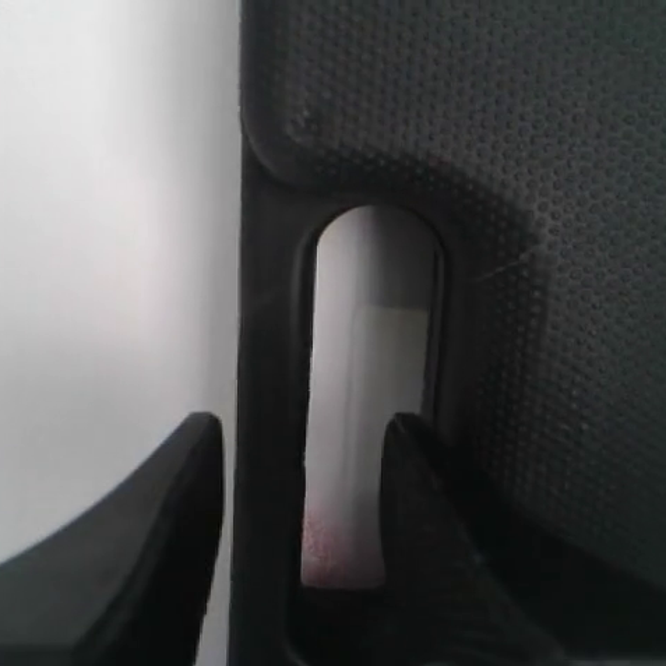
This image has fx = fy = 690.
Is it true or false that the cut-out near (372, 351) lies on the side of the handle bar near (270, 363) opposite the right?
False.

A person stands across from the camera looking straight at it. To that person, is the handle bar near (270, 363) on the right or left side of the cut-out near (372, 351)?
Right.

